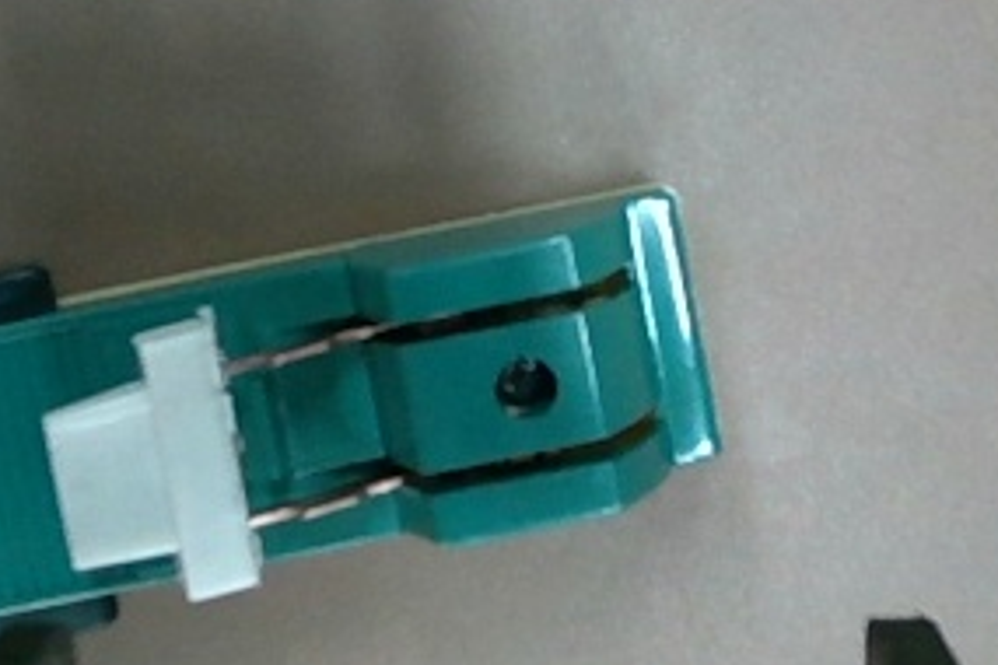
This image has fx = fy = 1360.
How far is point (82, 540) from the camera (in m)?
0.187
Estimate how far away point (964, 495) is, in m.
0.245
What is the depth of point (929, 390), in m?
0.244
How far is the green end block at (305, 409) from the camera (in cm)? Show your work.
Real size ≈ 4.5 cm
Opposite edges: (277, 259), (331, 549)
Size in the image = √((331 - 277)² + (549 - 259)²) = 295 px
Distance = focal length × real size / size in the image = 1360 × 4.5 / 295 = 20.7 cm
